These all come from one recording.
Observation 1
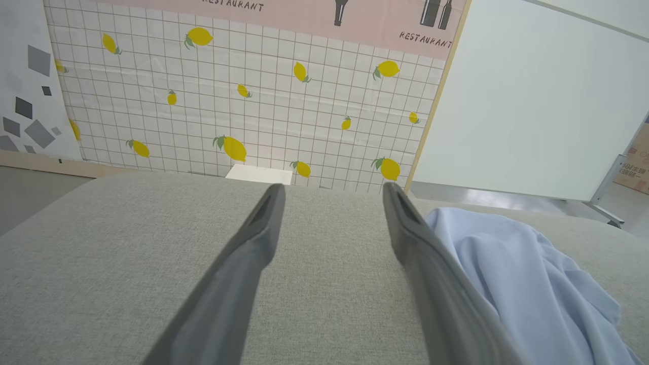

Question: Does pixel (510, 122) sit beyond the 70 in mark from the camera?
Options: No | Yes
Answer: No

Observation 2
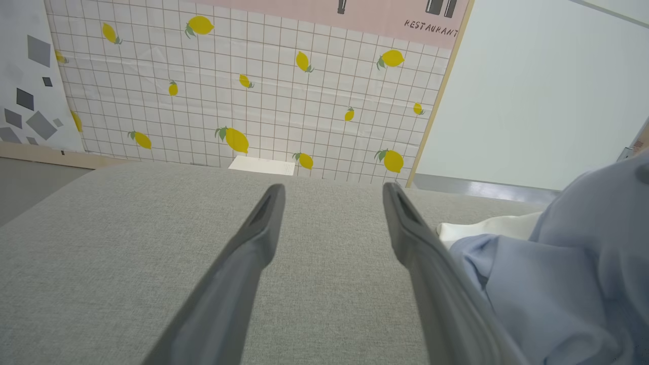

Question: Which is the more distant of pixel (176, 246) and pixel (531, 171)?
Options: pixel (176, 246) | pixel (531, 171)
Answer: pixel (531, 171)

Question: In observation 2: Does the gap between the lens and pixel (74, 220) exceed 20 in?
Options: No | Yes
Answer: No

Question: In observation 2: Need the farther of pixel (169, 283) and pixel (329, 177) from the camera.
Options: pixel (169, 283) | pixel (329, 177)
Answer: pixel (329, 177)

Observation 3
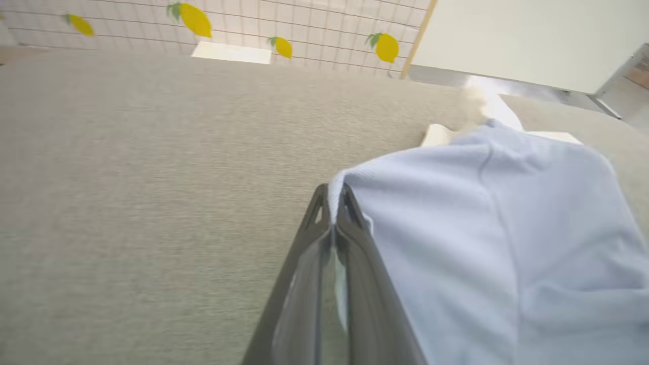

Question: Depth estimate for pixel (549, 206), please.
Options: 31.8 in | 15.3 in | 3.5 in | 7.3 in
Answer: 7.3 in

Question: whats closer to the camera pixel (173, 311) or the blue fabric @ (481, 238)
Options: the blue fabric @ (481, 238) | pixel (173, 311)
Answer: pixel (173, 311)

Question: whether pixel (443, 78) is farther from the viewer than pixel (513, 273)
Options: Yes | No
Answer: Yes

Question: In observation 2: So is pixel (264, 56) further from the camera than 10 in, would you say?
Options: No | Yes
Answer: Yes

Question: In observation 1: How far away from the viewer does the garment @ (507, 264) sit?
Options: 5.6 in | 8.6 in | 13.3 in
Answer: 8.6 in

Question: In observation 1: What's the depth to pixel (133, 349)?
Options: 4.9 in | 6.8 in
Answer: 6.8 in

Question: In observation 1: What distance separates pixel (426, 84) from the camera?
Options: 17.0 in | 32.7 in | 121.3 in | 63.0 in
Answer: 32.7 in

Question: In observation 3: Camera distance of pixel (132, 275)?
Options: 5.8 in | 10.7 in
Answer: 5.8 in

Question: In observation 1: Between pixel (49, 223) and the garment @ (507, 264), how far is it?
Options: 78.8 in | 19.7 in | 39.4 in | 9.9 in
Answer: 19.7 in

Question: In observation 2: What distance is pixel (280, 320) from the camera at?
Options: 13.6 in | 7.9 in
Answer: 7.9 in

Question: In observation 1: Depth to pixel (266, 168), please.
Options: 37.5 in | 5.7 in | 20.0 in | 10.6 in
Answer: 37.5 in

